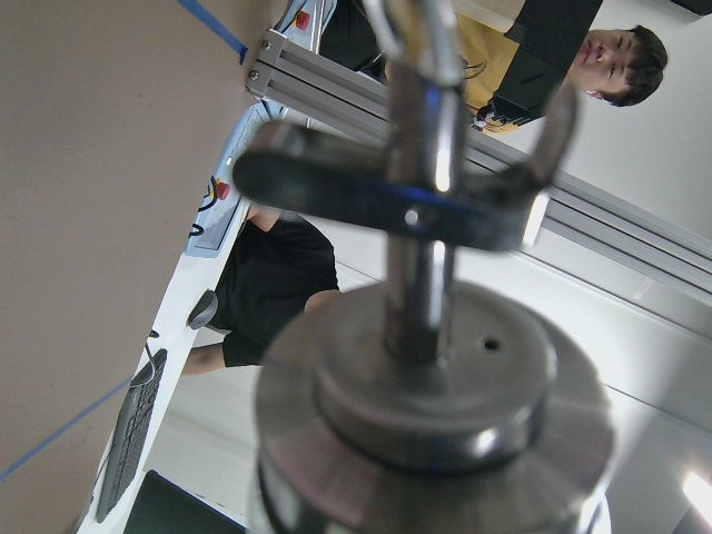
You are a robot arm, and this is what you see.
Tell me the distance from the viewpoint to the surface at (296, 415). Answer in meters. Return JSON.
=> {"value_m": 0.123}
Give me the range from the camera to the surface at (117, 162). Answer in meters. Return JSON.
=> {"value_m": 0.377}
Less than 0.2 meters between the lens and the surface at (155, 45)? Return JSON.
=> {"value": false}
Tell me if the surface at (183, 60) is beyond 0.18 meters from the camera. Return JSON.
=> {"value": true}
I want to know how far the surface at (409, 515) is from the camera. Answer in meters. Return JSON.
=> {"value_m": 0.105}
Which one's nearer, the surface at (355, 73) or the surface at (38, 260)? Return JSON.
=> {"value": "surface at (38, 260)"}
